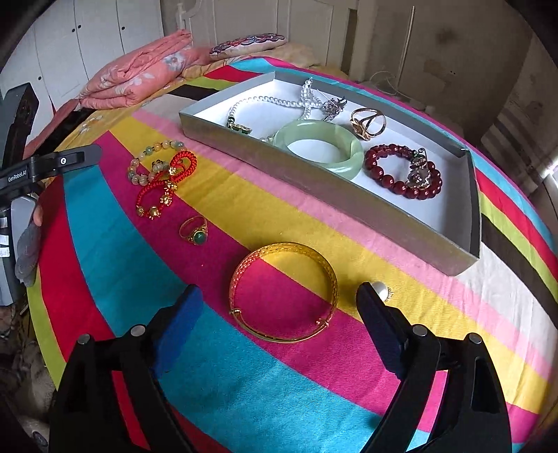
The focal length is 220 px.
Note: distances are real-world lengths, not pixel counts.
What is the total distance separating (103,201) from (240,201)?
5.70 inches

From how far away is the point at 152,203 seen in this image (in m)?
0.15

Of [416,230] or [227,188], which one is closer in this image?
[416,230]

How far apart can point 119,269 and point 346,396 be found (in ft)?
0.55

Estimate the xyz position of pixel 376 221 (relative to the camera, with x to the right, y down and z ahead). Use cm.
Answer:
(6.3, -0.6, 13.2)

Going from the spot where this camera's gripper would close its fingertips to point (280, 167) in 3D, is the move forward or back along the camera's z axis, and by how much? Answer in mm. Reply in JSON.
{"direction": "forward", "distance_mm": 22}

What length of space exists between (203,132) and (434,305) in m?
0.23

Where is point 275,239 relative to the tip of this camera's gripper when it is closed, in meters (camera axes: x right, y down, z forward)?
(-0.004, -0.030, 0.007)

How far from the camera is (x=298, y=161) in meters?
0.14

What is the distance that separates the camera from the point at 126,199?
15.6cm

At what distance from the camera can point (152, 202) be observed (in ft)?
0.50

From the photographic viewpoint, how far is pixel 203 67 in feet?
2.44

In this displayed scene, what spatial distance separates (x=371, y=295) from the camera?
3.71 inches

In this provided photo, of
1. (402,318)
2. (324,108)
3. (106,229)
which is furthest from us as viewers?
(324,108)

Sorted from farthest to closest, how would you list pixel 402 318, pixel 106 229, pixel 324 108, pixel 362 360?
pixel 324 108
pixel 106 229
pixel 362 360
pixel 402 318

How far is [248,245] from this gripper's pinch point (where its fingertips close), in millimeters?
34

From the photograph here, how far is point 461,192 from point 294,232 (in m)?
0.17

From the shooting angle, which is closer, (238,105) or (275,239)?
(275,239)

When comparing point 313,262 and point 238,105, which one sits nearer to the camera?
point 313,262

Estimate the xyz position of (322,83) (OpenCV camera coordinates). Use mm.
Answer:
(55, -195, 232)

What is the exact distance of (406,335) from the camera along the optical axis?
66 mm

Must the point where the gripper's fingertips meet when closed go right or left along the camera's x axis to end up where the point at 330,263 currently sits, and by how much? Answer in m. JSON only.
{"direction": "right", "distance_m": 0.029}

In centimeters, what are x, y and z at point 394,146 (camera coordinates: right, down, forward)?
(11.2, -8.3, 18.0)

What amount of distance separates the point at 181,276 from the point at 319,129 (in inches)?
6.62

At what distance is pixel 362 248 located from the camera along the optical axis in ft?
0.44

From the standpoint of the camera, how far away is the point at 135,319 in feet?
0.34

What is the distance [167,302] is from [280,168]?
12.0 centimetres
